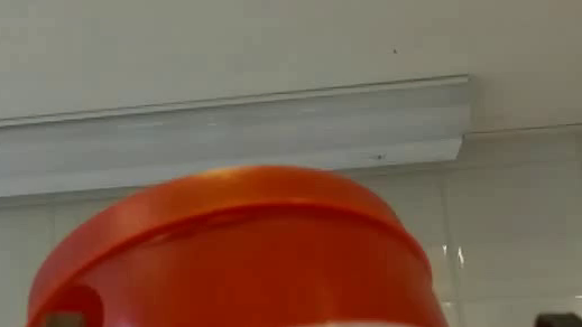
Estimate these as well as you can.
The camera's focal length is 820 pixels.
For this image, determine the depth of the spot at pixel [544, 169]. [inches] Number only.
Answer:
28.3
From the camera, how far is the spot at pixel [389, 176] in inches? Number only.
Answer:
28.2
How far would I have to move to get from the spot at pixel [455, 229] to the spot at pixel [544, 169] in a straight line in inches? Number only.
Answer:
3.5
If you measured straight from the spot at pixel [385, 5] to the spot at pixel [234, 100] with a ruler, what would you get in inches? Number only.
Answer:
5.6
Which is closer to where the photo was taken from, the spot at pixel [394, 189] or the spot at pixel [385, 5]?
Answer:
spot at pixel [385, 5]
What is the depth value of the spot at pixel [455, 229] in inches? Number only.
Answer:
27.5
